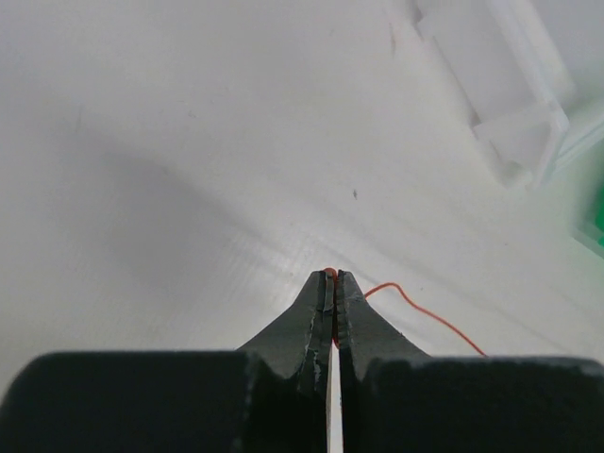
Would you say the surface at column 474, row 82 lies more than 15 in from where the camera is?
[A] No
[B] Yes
[A] No
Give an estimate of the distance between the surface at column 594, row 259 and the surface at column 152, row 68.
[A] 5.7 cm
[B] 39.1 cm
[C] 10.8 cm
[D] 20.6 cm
[B] 39.1 cm
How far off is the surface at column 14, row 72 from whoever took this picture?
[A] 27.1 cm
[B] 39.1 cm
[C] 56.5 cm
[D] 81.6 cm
[A] 27.1 cm
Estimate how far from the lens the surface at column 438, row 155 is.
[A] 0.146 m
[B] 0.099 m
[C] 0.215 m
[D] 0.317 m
[D] 0.317 m
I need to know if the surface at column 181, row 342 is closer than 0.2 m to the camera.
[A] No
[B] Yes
[A] No
